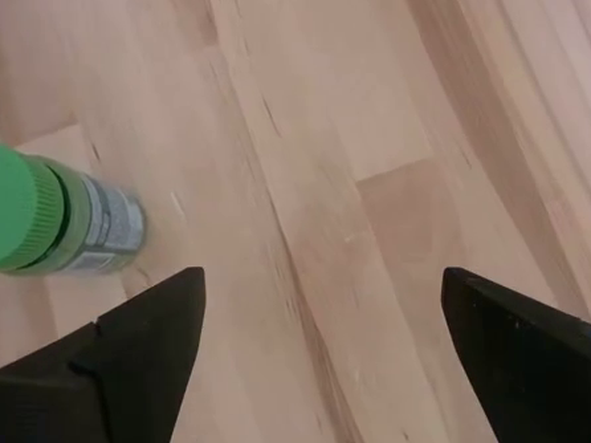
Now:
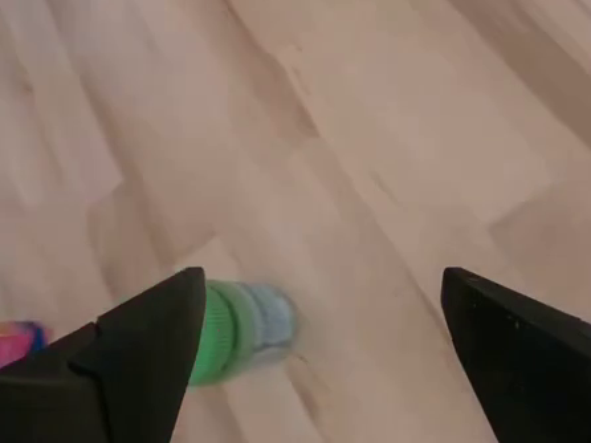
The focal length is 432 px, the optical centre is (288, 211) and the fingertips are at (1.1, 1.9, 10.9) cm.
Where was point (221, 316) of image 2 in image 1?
[51, 198]
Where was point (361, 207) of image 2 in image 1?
[242, 129]
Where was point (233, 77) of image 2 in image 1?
out of view
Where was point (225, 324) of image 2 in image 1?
[55, 208]
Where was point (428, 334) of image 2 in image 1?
[277, 270]
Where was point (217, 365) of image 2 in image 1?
[37, 252]
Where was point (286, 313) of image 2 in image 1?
[137, 222]
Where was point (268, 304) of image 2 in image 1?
[116, 205]
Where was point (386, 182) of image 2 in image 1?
[274, 112]
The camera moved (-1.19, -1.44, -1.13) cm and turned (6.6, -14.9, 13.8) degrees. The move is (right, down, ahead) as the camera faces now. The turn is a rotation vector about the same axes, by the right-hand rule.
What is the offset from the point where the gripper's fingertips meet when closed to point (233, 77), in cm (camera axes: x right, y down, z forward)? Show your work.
Same point in image 1: out of view, so can't triangulate
Depth by eye ≈ 30.5 cm
Right of the camera = (x - centre x) × depth / focal length = (233 - 288) × 30.5 / 432 = -3.9 cm
Down from the camera = (y - centre y) × depth / focal length = (77 - 211) × 30.5 / 432 = -9.5 cm
Offset = (right, down, depth) - fingertips = (-3.9, -9.5, 30.5) - (1.1, 1.9, 10.9) = (-5.0, -11.4, 19.6) cm
If I closed now, would that point be between the fingertips? no
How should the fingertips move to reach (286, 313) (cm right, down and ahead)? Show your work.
Same point in image 1: (137, 222)
Lens distortion: small
Without the rotation = (137, 222) rotated by (-6.6, 14.9, -13.8) degrees = (265, 291)
Parallax in y = 291 - 313 = -22 px
Pixels from centre = 291 - 211 = 80 px
Depth = (focal length × move down - pixels from centre × move ahead) / parallax = (432 × (-1.44) - 80 × (-1.13)) / (-22) = (-622.08 - (-90.4)) / (-22) = -531.68 / (-22) = 24.2 cm
Right of the camera = (x - centre x) × depth / focal length = (286 - 288) × 24.2 / 432 = -0.1 cm
Down from the camera = (y - centre y) × depth / focal length = (313 - 211) × 24.2 / 432 = 5.7 cm
Offset = (right, down, depth) - fingertips = (-0.1, 5.7, 24.2) - (1.1, 1.9, 10.9) = (-1.2, 3.8, 13.3) cm
If I closed now, would that point be between the fingertips? no
